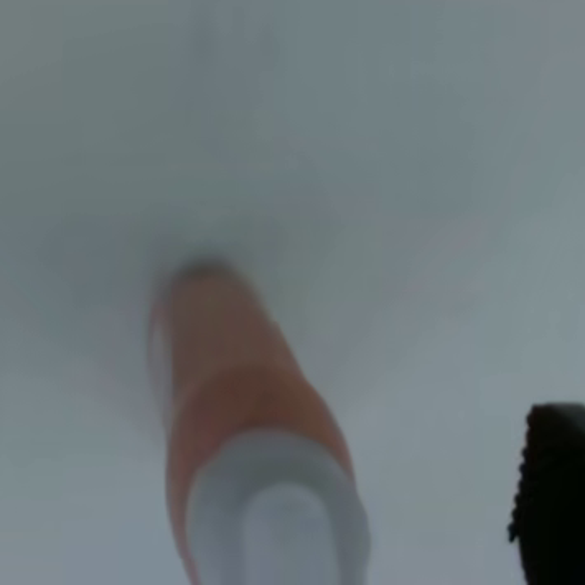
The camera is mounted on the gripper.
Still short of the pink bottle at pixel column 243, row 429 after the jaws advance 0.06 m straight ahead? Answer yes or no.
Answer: no
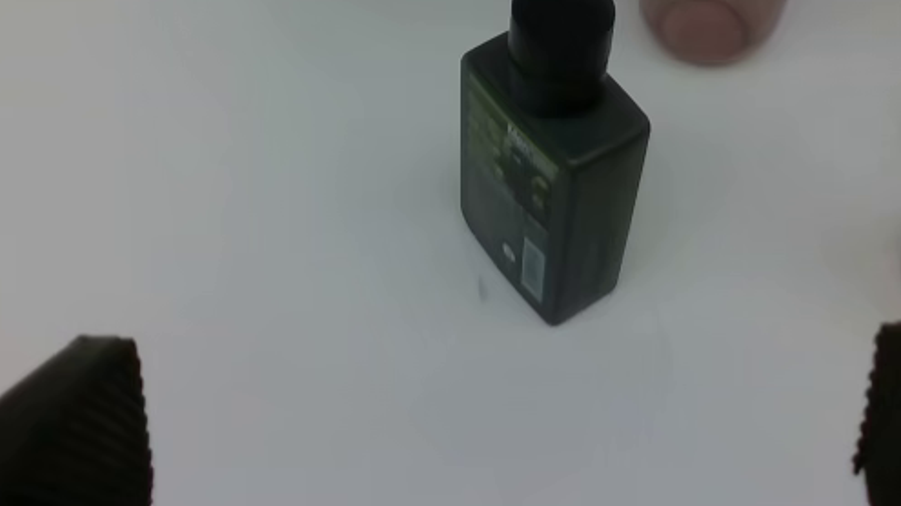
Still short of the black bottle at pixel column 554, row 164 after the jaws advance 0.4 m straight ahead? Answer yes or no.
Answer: no
